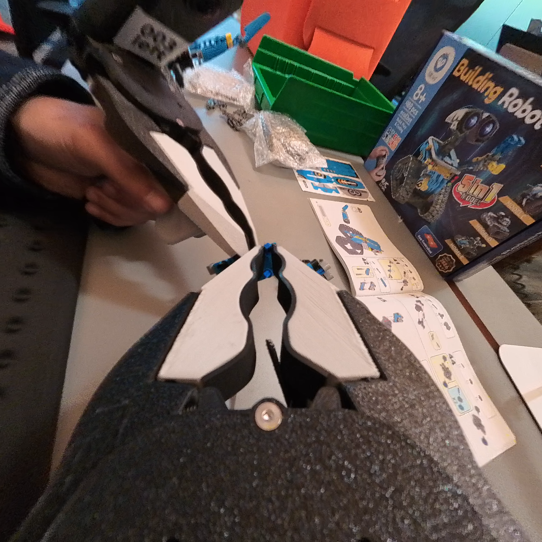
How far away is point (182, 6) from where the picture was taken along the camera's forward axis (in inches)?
5.11

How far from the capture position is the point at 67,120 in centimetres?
14.8

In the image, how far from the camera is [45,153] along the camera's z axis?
15.7 cm

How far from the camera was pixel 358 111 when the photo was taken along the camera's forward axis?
0.451 m

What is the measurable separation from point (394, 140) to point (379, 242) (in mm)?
235

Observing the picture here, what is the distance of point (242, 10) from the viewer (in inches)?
27.13

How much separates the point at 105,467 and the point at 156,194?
0.147 metres

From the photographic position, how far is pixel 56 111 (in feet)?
0.493

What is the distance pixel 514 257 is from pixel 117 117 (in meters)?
2.647

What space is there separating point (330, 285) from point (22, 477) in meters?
0.186

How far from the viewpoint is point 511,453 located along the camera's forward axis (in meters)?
0.236

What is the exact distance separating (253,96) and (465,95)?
1.214 feet

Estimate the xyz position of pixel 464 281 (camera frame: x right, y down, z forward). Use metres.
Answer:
(0.336, 0.018, 0.395)

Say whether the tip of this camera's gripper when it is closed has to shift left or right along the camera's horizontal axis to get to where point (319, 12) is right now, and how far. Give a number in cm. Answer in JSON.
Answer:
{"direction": "right", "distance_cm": 10.2}

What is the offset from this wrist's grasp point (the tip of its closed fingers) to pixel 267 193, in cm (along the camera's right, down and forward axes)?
(-0.5, -10.5, 19.9)

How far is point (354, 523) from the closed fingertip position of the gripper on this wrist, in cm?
12.9

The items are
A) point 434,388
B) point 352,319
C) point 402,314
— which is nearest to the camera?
point 434,388

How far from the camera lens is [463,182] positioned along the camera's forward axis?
33.8 cm

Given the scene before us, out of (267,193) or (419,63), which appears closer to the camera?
(267,193)

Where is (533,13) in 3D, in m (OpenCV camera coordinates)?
(3.224, -3.168, 2.794)

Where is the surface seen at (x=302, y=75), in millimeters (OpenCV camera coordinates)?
(75, -471, 549)

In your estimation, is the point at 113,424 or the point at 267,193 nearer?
the point at 113,424

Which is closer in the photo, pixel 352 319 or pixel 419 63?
pixel 352 319

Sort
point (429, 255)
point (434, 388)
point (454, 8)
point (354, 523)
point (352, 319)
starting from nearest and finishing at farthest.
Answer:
point (354, 523)
point (434, 388)
point (352, 319)
point (429, 255)
point (454, 8)

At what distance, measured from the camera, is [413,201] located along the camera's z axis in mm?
420

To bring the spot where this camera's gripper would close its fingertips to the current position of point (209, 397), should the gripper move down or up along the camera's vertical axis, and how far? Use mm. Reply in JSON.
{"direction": "down", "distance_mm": 47}

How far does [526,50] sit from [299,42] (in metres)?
1.578
